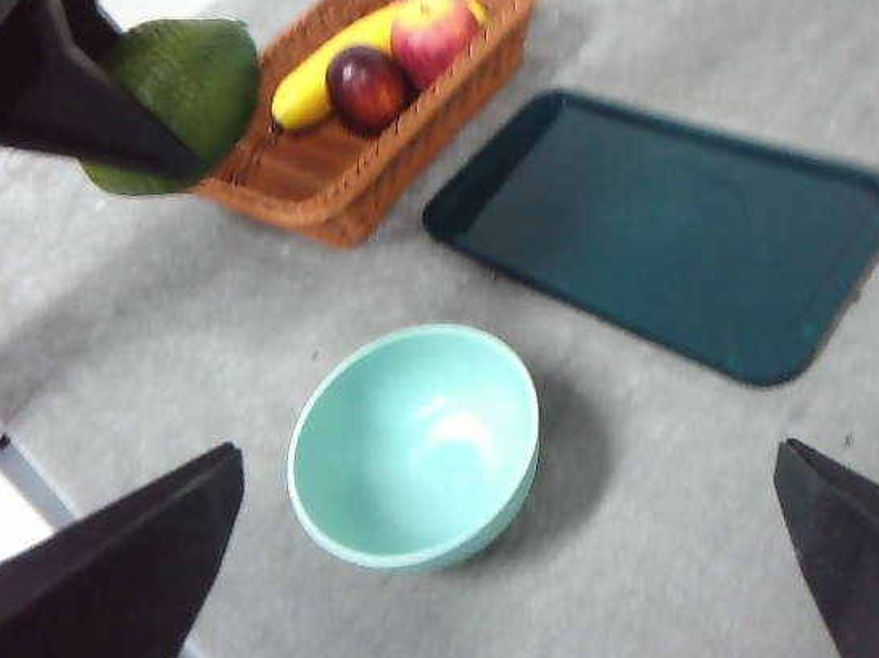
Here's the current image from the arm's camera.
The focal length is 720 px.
- measured depth of the wicker basket near [332, 192]: 44.5 cm
- gap fingertips the dark green tray near [723, 245]: 32.9 cm
- the wicker basket near [332, 192] lateral side: Left
